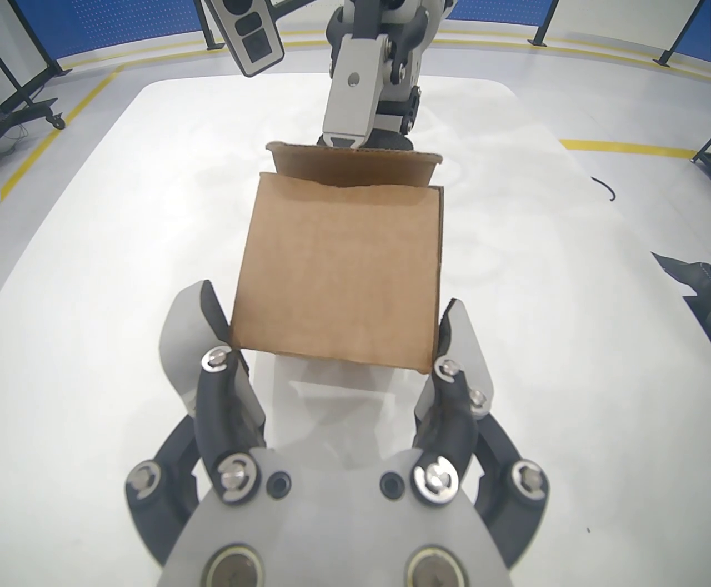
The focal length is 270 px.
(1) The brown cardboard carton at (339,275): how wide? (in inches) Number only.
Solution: 3.2
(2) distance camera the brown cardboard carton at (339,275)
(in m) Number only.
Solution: 0.107
